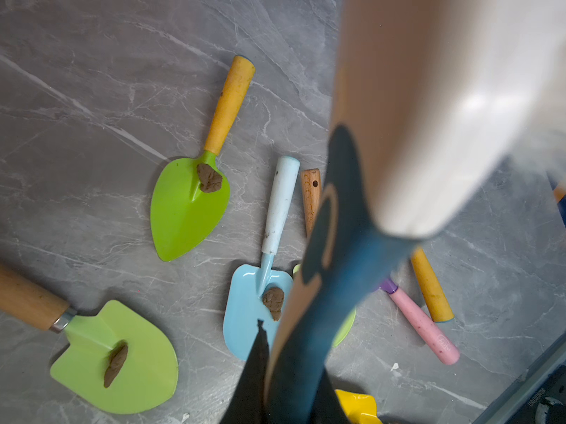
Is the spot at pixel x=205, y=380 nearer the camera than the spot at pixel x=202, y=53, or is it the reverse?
spot at pixel x=205, y=380
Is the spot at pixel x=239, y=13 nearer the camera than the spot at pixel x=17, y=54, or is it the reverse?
spot at pixel x=17, y=54
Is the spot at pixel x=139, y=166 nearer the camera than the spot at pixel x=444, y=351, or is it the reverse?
spot at pixel x=139, y=166
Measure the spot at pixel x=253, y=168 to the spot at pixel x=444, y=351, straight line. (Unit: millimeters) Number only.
311
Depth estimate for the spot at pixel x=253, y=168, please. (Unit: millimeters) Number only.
278
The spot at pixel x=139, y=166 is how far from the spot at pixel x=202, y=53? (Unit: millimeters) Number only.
145
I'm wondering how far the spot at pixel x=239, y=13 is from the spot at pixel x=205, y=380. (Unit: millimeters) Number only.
396
